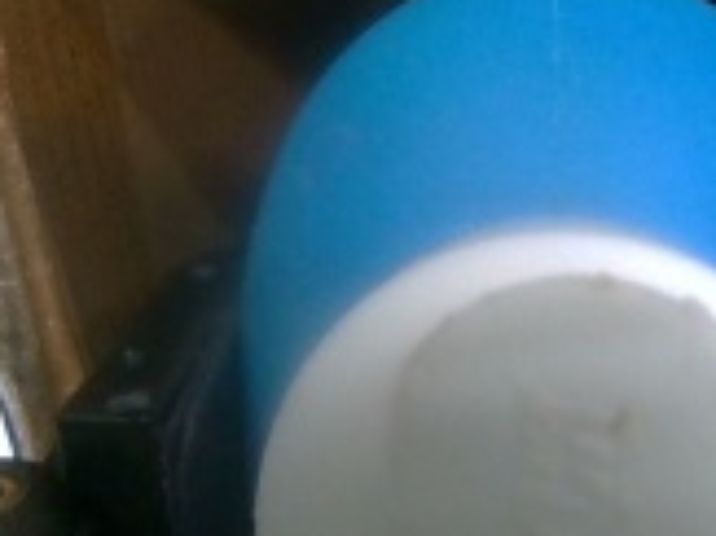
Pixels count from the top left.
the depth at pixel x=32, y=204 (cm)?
9.0 centimeters

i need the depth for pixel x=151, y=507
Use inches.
2.8 inches

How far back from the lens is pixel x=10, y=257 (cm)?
8.7 centimeters

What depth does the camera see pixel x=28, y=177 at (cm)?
8.9 centimeters

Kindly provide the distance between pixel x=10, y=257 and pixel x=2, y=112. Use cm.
1.3 centimeters

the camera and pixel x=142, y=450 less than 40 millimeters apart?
no

